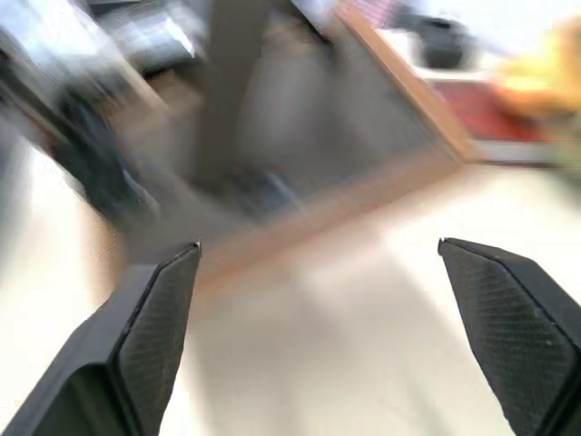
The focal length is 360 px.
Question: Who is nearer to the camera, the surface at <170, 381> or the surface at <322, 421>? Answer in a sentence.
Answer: In the depth comparison of the surface at <170, 381> and the surface at <322, 421>, the closer one is the surface at <170, 381>.

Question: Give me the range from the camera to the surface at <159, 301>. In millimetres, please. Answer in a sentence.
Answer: The surface at <159, 301> is at a depth of 72 millimetres.

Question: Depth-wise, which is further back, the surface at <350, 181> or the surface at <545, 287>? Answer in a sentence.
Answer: As for the surface at <350, 181> and the surface at <545, 287>, the farther away is the surface at <350, 181>.

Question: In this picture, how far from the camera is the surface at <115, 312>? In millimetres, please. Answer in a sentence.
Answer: The camera is separated from the surface at <115, 312> by 65 millimetres.

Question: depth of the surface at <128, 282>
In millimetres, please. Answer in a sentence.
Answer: The range from the camera to the surface at <128, 282> is 72 millimetres.

